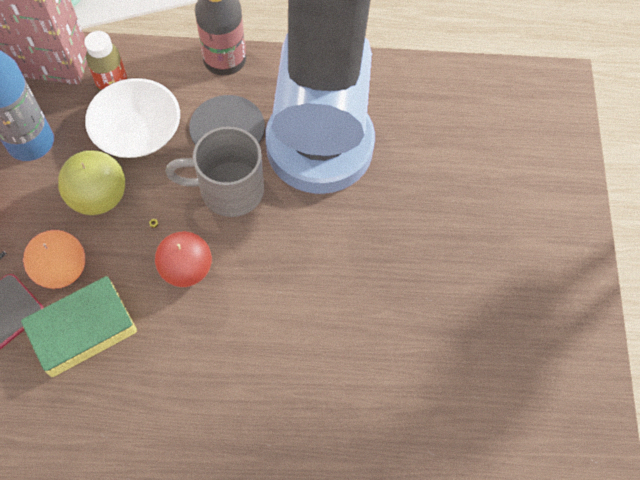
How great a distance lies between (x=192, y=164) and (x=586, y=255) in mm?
488

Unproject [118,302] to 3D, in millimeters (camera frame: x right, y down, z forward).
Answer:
(-227, 70, 864)

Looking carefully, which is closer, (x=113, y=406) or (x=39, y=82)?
(x=113, y=406)

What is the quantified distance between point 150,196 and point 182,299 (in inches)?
5.71

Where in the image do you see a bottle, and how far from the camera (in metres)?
(104, 60), 0.953 metres

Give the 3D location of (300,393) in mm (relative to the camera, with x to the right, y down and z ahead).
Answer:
(-22, 171, 855)

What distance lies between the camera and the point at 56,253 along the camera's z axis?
2.802ft

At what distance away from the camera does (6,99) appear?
86.1 cm

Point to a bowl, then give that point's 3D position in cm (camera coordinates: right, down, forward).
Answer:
(132, 118), at (-24.4, -15.8, 99.8)

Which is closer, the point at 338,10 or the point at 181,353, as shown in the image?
the point at 338,10

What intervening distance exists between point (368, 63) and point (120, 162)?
34.0cm

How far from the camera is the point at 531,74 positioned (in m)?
1.049

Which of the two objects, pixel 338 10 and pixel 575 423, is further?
pixel 575 423

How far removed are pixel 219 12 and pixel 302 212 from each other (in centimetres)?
26.5

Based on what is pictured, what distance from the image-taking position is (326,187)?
0.945 m

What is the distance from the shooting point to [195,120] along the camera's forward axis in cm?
99.9

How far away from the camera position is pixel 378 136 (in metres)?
1.001

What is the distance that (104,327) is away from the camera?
85.1cm

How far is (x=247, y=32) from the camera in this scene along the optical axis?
220.9cm
